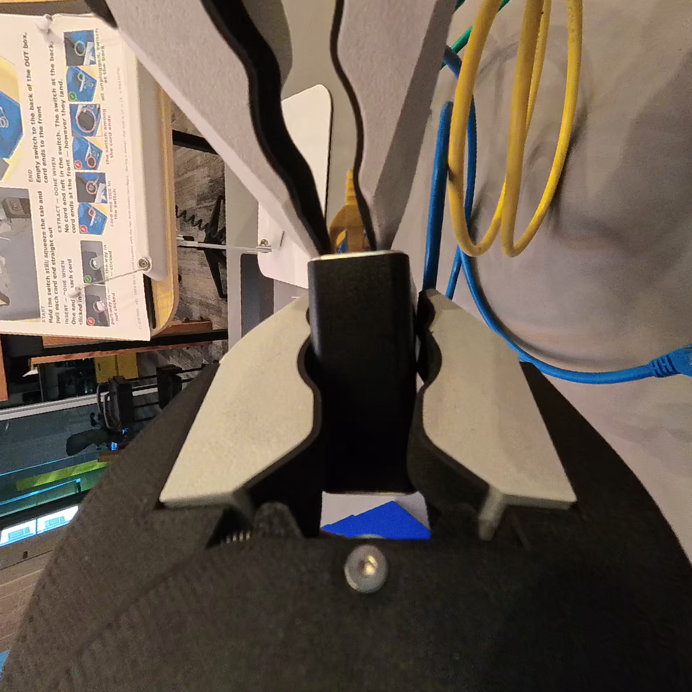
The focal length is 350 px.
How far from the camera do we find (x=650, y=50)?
0.536 feet

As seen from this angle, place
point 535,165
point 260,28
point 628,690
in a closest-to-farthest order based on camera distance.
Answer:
point 628,690, point 260,28, point 535,165

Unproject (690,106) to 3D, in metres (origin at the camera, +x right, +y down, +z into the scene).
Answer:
(0.171, -0.119, 0.156)

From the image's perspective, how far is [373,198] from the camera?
8.3cm

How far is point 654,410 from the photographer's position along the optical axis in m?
0.187

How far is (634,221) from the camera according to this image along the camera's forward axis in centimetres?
18.0

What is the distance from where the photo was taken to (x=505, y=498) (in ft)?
0.202

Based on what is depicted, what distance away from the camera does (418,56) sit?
0.062 m

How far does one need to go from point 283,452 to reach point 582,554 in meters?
0.053

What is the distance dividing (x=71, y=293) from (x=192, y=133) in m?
3.063

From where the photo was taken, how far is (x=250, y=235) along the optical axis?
1.837 ft

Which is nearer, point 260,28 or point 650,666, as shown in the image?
point 650,666

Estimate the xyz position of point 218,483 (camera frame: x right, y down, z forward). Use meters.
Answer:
(-0.023, 0.024, 0.067)

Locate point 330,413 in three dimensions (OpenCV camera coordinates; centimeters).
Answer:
(-0.4, 1.8, 9.5)

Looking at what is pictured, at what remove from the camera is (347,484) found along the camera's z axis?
9.5 cm

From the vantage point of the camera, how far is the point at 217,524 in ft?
0.202

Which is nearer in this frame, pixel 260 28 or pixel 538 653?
pixel 538 653

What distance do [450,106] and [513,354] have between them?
0.119 metres

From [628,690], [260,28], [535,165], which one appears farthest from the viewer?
[535,165]

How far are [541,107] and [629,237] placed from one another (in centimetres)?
10.1

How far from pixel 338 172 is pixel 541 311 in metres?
0.261

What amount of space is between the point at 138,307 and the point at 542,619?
0.386 metres
